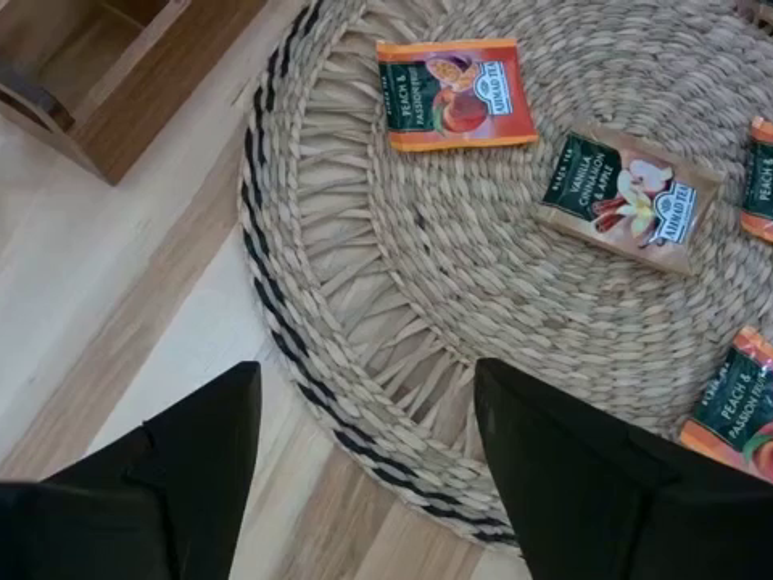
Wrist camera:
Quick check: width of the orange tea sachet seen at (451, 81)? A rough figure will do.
3 inches, roughly.
